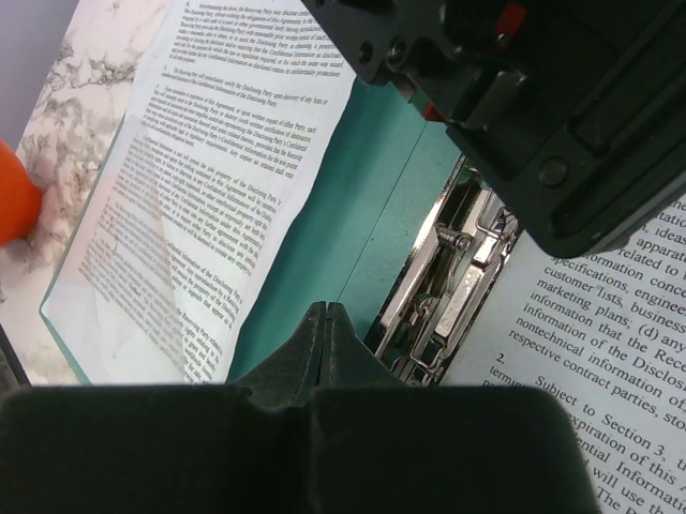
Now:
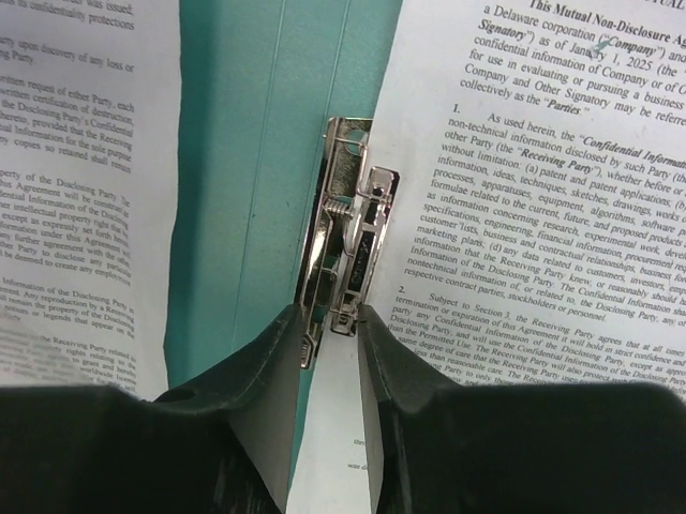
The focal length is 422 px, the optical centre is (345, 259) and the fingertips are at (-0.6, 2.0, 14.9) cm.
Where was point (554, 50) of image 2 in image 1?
out of view
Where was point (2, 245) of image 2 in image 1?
[195, 227]
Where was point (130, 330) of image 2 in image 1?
[232, 321]
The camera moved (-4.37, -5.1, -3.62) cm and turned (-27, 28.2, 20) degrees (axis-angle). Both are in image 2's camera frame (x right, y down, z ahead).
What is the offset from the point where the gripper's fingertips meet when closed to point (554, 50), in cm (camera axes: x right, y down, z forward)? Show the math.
In image 1: out of view, so can't triangulate
Depth by eye ≈ 13.7 cm
Right of the camera ≈ 6.9 cm
Down from the camera ≈ -6.9 cm
From the fingertips = (right, down, depth) - fingertips = (6.9, -6.9, 13.7) - (-0.6, 2.0, 14.9) = (7.5, -8.9, -1.2) cm
Would the fingertips close on that exact spot? no
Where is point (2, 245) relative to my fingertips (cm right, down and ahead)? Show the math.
In image 1: (195, 227)
Lens distortion: small
Without the rotation = (195, 227) rotated by (27, -28.2, -20) degrees = (-232, 81)
Disparity in x = -232 - 2 = -234 px
Pixels from centre = -232 - 345 = -577 px
Depth = (focal length × move right - pixels from centre × move ahead) / disparity = (422 × (-4.37) - (-577) × (-3.62)) / (-234) = (-1844.14 - 2088.74) / (-234) = -3932.88 / (-234) = 16.8 cm
Right of the camera ≈ -13.9 cm
Down from the camera ≈ -0.5 cm
From the fingertips = (right, down, depth) - fingertips = (-13.9, -0.5, 16.8) - (-0.6, 2.0, 14.9) = (-13.3, -2.5, 1.9) cm
Would the fingertips close on that exact spot? no
